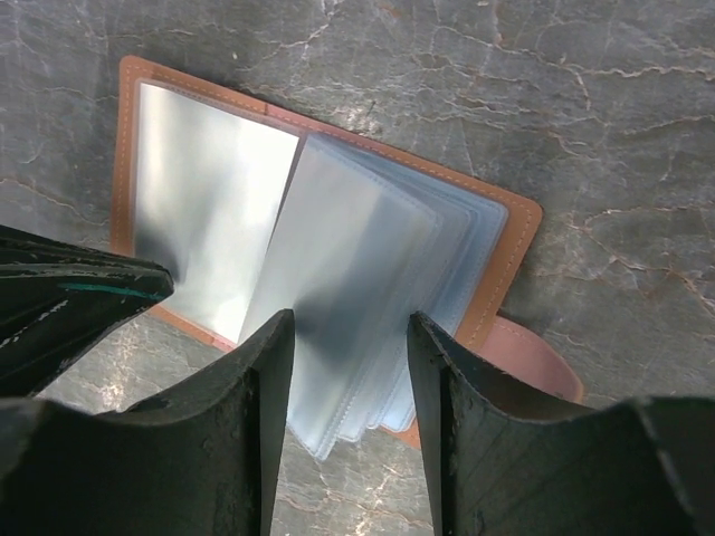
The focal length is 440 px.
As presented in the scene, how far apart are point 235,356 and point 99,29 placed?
15.3 centimetres

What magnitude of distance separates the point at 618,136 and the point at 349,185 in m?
0.084

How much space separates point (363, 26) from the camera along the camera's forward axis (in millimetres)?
144

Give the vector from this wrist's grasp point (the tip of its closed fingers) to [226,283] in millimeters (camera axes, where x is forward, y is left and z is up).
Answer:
(28, 50, 12)

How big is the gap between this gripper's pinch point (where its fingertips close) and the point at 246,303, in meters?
0.049

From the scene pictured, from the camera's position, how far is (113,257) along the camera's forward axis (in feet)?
0.548

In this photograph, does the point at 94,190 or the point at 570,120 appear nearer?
the point at 570,120

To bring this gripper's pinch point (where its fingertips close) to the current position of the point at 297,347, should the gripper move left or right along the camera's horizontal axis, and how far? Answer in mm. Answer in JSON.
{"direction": "left", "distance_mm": 18}

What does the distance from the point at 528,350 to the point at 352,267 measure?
71 millimetres

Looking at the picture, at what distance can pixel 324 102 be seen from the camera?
15.4 cm

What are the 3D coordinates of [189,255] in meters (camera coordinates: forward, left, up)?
(0.182, 0.069, 0.006)

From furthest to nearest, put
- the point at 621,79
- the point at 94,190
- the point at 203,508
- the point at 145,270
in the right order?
the point at 94,190 > the point at 145,270 > the point at 621,79 > the point at 203,508

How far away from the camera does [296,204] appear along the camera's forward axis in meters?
0.151

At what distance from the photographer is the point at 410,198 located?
132 millimetres

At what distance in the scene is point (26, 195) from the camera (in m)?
0.205

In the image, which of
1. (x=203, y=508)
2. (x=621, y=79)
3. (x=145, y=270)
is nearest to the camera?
(x=203, y=508)

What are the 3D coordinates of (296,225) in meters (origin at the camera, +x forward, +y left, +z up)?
(0.152, 0.020, 0.015)

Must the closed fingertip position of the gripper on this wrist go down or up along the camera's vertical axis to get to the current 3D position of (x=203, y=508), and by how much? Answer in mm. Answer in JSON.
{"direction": "down", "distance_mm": 18}

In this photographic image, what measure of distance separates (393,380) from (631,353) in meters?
0.081

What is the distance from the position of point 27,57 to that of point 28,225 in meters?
0.075

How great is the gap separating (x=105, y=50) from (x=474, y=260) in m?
0.166

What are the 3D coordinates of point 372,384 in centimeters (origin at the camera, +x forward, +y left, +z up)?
(15.3, -0.6, -4.0)

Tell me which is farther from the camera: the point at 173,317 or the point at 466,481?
the point at 173,317

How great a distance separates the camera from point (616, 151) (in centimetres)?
13.3

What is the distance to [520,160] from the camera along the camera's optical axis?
0.464 feet

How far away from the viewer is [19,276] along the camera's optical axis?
0.437ft

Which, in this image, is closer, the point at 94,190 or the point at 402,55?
the point at 402,55
